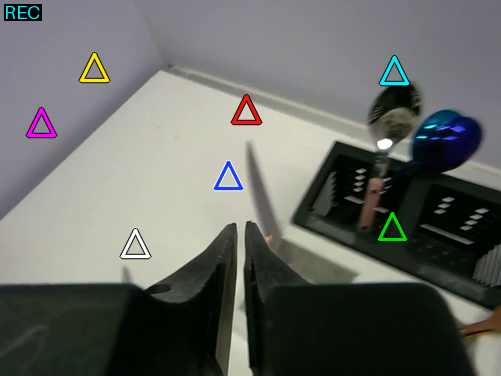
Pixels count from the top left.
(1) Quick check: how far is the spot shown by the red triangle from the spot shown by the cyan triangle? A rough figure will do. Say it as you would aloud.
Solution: twenty-six centimetres
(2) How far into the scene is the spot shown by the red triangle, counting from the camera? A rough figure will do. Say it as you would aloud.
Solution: fifty-seven centimetres
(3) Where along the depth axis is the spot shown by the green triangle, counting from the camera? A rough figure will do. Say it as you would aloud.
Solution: twenty-seven centimetres
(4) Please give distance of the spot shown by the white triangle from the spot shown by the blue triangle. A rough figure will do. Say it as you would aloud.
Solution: seventeen centimetres
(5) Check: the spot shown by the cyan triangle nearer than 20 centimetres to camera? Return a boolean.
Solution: false
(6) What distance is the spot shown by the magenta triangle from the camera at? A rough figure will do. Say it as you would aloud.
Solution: fifty-six centimetres
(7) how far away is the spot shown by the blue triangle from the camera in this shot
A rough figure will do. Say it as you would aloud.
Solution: fifty centimetres
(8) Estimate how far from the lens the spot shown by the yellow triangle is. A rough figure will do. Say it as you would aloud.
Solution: sixty centimetres
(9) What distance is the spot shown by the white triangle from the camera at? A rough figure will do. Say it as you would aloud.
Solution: forty-six centimetres
